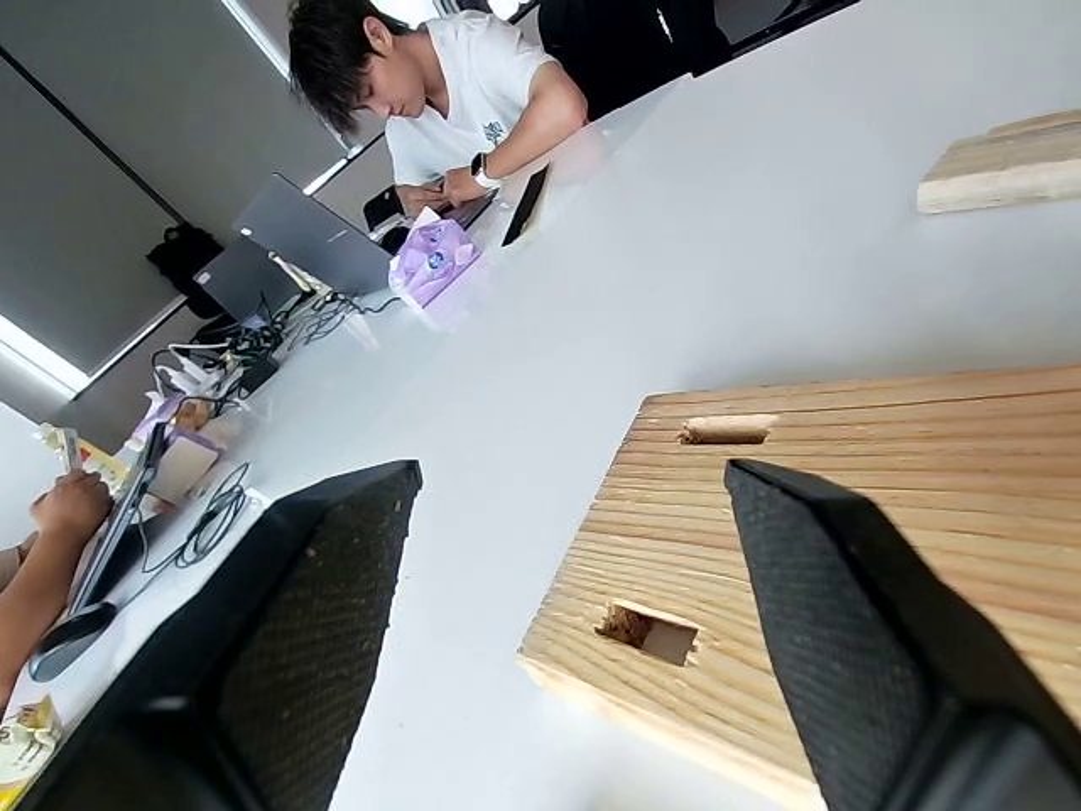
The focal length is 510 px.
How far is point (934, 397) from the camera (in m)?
0.166
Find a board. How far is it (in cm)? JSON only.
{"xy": [966, 457], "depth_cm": 14.9}
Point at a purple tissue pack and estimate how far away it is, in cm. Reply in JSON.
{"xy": [436, 252], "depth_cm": 68.0}
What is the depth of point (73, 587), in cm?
70.8
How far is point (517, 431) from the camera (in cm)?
34.6
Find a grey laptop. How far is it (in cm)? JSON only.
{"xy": [291, 223], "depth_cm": 81.4}
